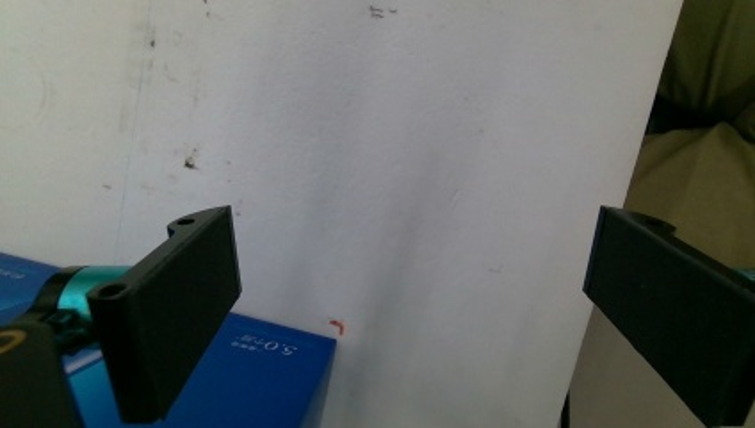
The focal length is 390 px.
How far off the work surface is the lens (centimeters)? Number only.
23.1

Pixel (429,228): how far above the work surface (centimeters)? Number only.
0.0

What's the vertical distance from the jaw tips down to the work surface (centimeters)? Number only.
11.8

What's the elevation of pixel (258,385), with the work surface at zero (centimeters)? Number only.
6.0

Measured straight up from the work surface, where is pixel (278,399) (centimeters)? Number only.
6.6

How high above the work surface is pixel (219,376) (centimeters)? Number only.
6.1

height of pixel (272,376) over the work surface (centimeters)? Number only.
5.2

